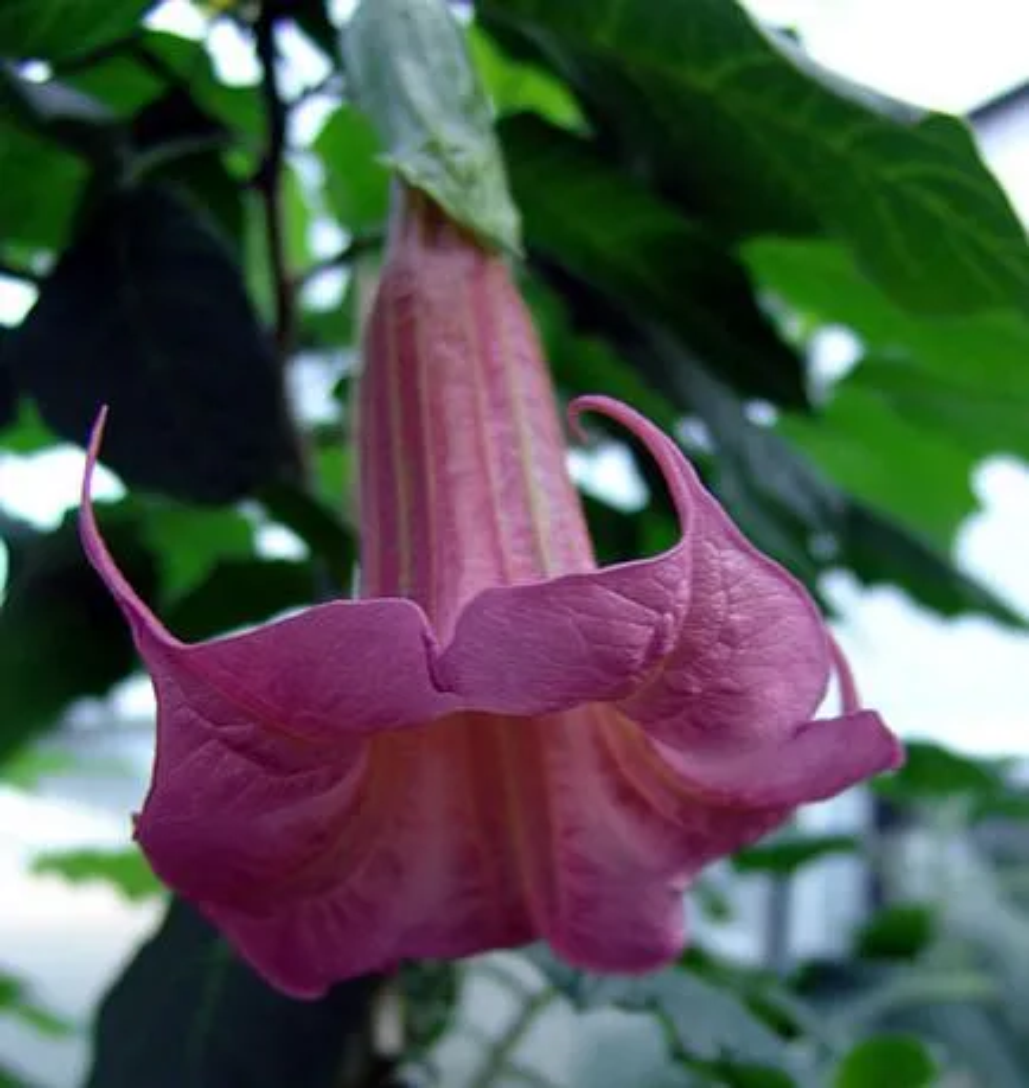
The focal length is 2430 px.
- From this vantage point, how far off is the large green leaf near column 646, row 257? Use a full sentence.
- The camera sees the large green leaf near column 646, row 257 at a depth of 58.6cm.
